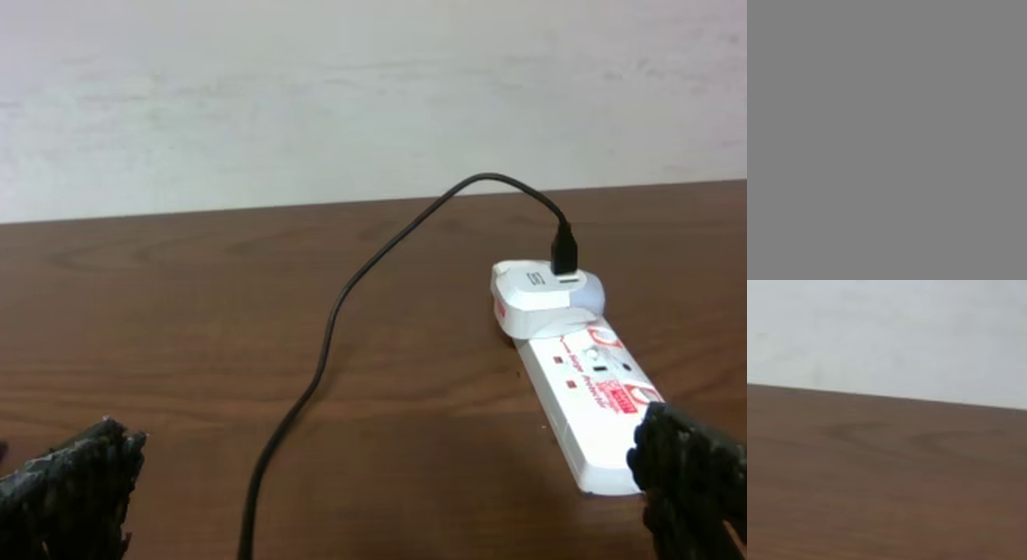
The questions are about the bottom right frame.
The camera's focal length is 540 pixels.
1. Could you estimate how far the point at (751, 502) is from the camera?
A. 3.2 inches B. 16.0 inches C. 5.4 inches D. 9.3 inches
B
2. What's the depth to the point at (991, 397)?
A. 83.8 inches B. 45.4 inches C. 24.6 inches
C
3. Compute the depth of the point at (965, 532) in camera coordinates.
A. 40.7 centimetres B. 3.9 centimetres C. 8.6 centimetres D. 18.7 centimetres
A
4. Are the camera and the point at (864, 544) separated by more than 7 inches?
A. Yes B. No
A
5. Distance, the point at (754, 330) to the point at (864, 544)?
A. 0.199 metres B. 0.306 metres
B
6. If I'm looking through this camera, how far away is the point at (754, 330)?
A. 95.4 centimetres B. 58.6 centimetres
B
